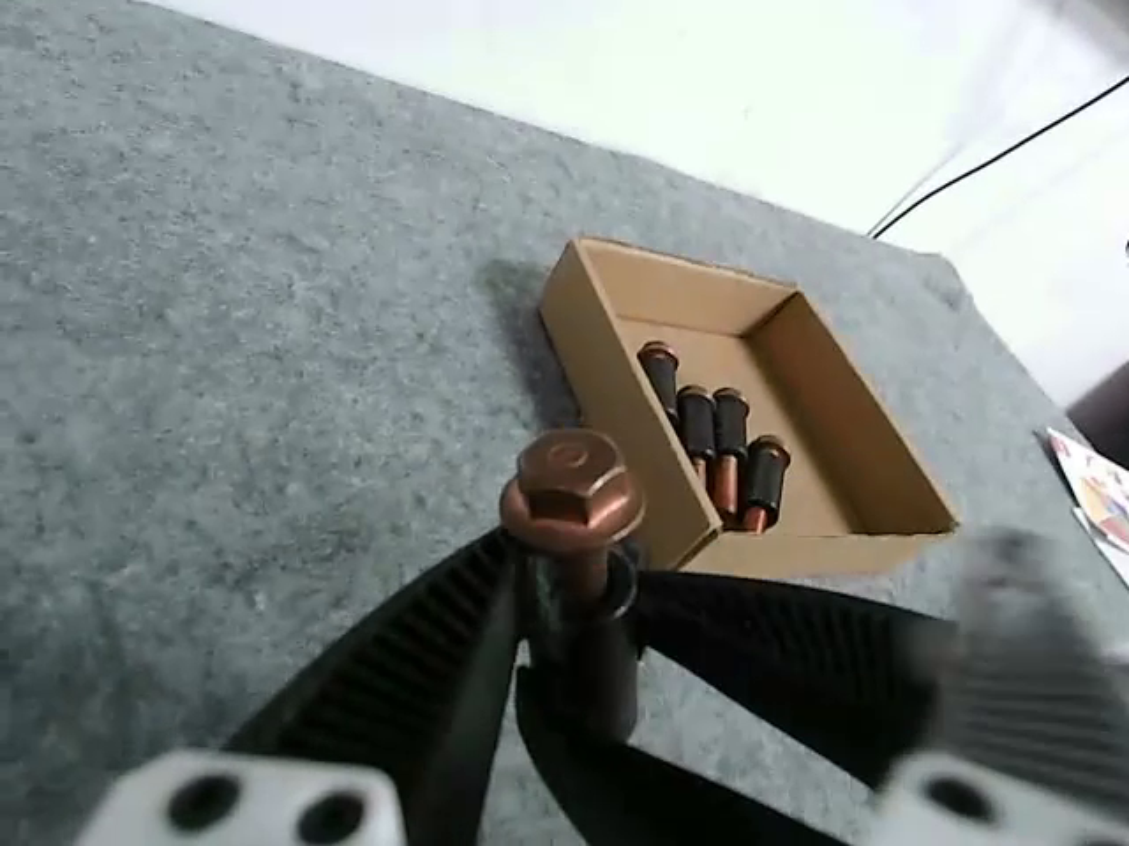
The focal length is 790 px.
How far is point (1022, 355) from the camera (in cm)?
99.6
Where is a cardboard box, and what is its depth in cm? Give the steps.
Location: (859, 510)
Endpoints: (632, 247), (822, 574)
Apparent size = √((822 - 632)² + (574 - 247)²) = 378 px
Physical size ≈ 17.2 cm
Distance from the camera = focal length · physical size / apparent size = 790 · 17.2 / 378 = 35.9 cm
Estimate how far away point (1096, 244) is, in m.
0.846
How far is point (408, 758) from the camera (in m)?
0.084
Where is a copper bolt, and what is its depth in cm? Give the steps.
Location: (570, 503)
Endpoints: (546, 555), (606, 437)
Apparent size = √((606 - 546)² + (555 - 437)²) = 132 px
Physical size ≈ 2.0 cm
Distance from the camera = focal length · physical size / apparent size = 790 · 2.0 / 132 = 12.0 cm
